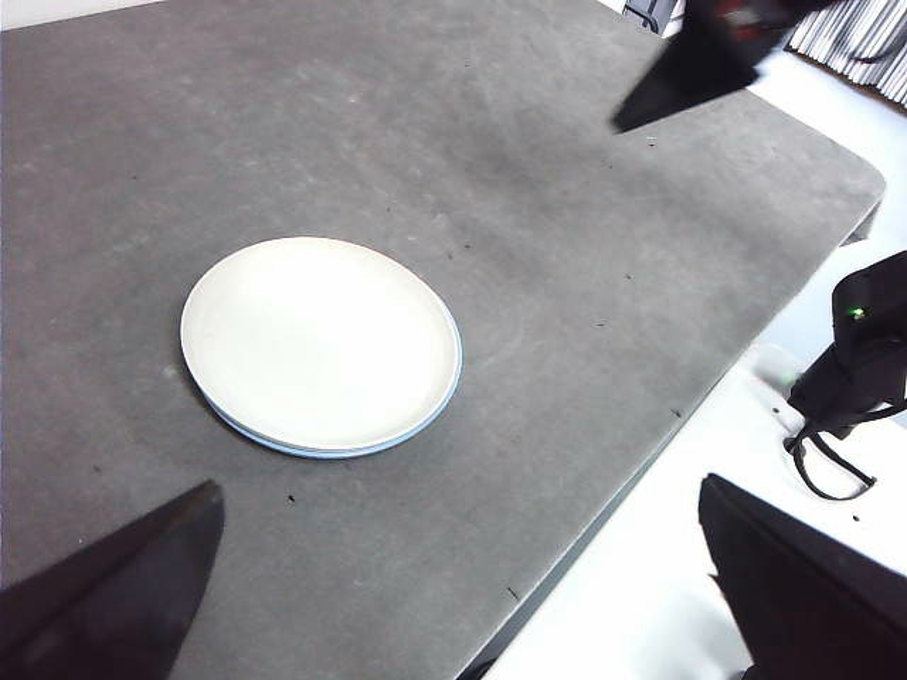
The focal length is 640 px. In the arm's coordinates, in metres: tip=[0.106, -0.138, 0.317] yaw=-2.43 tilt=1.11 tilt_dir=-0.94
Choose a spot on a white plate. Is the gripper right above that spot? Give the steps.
White plate: pixel (319, 342)
Where the gripper would land: below the picture
Offset right in the picture: about -0.071 m
Offset up in the picture: about 0.283 m
Picture right, in the arm's axes = (cos(yaw), sin(yaw)) = (cos(-2.43), sin(-2.43)) = (-0.757, -0.653)
Picture up, in the arm's axes = (-sin(yaw), cos(yaw)) = (0.653, -0.757)
Move = offset right * picture right + offset up * picture up = -0.071 * (-0.757, -0.653) + 0.283 * (0.653, -0.757) = (0.239, -0.168) m
Goal = tip + move = (0.106, -0.138) + (0.239, -0.168) = (0.345, -0.306) m
Length of the move = sqrt(0.239^2 + (-0.168)^2) = 0.292 m
Lined up (within 0.02 m)? 0.292 >= 0.02, so no
